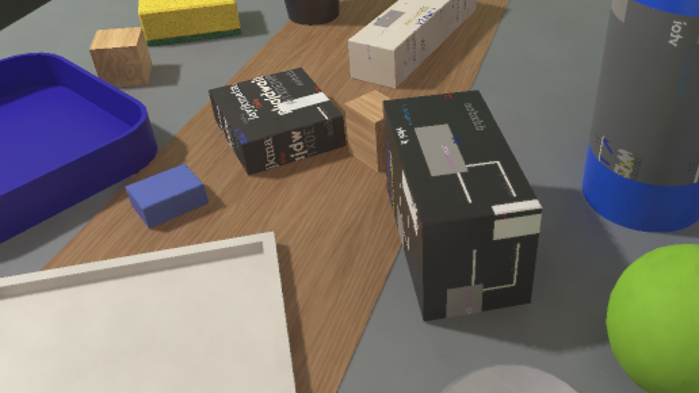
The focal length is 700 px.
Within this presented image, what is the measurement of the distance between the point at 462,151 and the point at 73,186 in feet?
0.908

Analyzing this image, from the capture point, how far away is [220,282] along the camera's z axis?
44.4 centimetres

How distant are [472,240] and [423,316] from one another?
6.1 cm

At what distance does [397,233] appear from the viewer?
0.470 metres

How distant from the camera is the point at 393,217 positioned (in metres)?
0.483

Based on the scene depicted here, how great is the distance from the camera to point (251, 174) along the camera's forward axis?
533 mm

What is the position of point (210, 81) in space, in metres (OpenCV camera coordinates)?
(-0.122, -0.103, 0.651)

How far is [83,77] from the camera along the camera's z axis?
612 millimetres

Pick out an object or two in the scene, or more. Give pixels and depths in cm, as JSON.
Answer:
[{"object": "box", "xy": [277, 119], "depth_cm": 53.7}, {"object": "block", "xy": [366, 129], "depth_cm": 51.1}]

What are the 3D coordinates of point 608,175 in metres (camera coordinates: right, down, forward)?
(0.172, -0.014, 0.446)

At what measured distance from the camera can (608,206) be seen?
45.8 centimetres

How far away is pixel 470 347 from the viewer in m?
0.391

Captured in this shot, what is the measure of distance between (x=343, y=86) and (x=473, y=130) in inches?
8.97

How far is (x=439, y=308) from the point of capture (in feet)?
1.318
